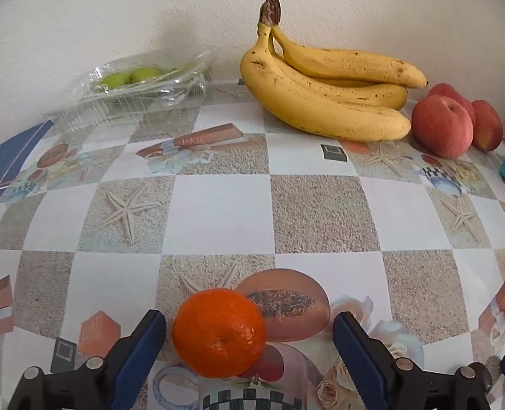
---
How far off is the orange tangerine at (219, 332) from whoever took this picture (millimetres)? approximately 80 mm
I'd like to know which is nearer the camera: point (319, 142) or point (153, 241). point (153, 241)
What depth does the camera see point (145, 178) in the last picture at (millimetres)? approximately 171 mm
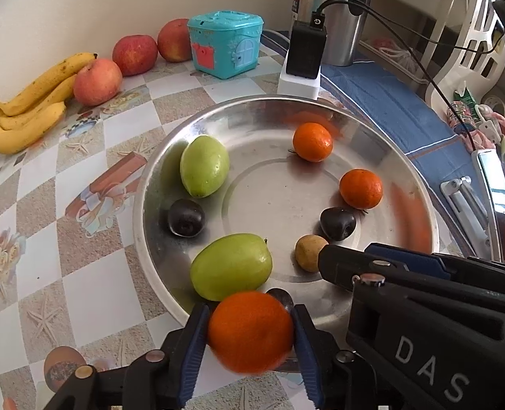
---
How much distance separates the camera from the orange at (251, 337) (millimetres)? approximately 81 mm
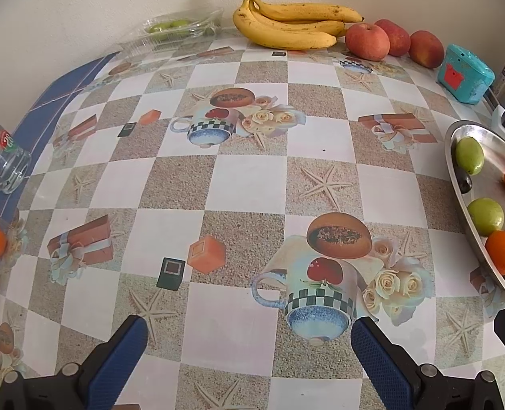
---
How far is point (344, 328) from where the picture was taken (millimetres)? approximately 146 mm
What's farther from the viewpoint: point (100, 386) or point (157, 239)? point (157, 239)
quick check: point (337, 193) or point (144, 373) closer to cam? point (144, 373)
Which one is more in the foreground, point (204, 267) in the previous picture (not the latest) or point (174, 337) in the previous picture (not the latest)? point (174, 337) in the previous picture (not the latest)
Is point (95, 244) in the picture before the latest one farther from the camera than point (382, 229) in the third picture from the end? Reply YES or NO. YES
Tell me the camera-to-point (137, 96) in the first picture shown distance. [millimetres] approximately 179 mm
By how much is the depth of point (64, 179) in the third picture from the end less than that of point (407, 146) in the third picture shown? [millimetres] 45 mm
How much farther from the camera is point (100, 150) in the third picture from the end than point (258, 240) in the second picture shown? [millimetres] 63 mm
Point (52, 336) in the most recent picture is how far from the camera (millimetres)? approximately 151 mm
